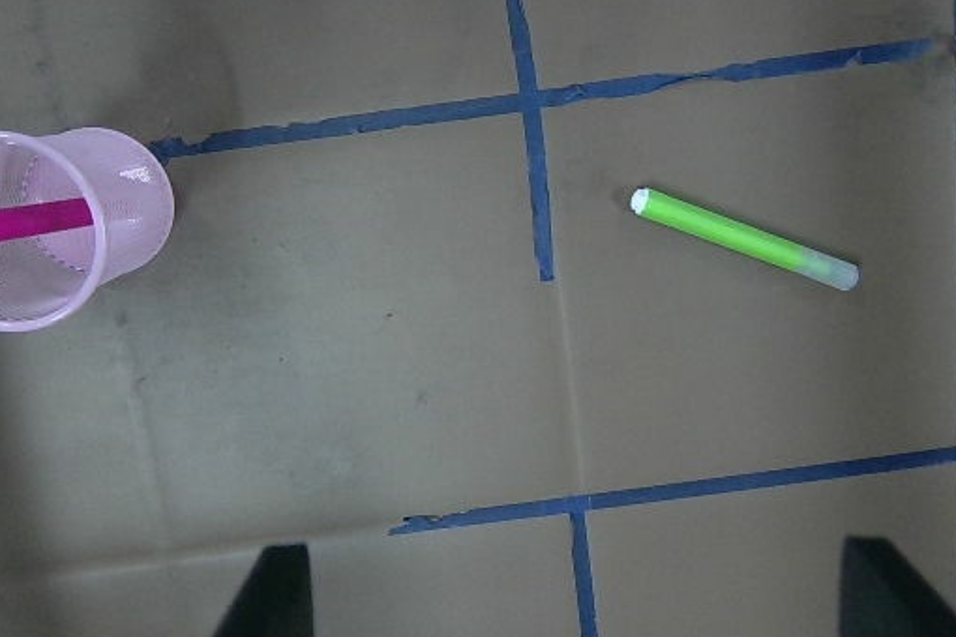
> Left or right of the gripper: the green pen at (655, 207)?
Right.
> how much further does the gripper need to advance to be level with the green pen
(in centimetres)
32.0 cm.
> In the camera on the hand, the green pen is how much up or down from the gripper center line? (in centimetres)
5.0 cm up.
